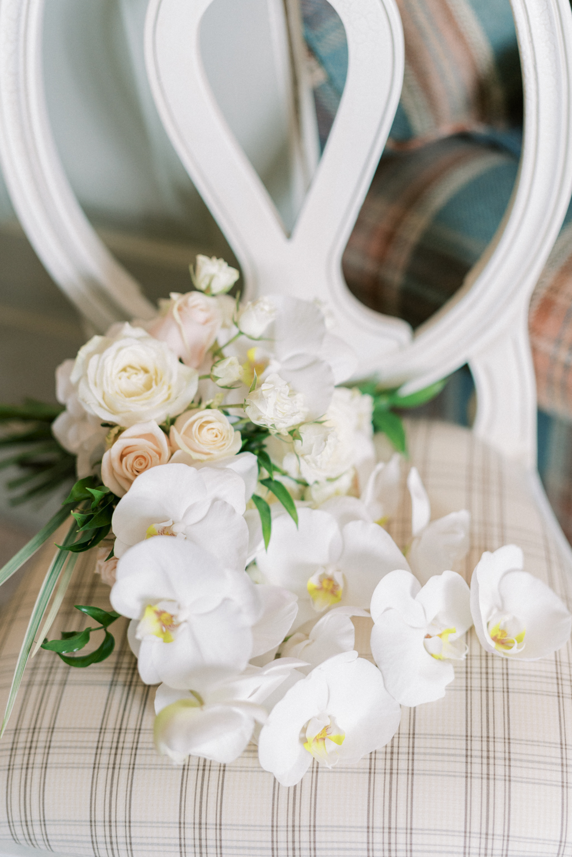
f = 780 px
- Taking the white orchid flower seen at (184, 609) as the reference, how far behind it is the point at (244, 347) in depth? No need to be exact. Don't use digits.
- Four inches
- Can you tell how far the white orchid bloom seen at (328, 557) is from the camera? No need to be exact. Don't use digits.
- Twenty inches
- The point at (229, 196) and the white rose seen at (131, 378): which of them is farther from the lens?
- The point at (229, 196)
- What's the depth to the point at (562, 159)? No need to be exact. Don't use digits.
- Twenty inches
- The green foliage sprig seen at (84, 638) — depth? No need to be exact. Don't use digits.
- Nineteen inches
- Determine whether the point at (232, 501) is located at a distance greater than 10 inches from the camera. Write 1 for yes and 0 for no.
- 1
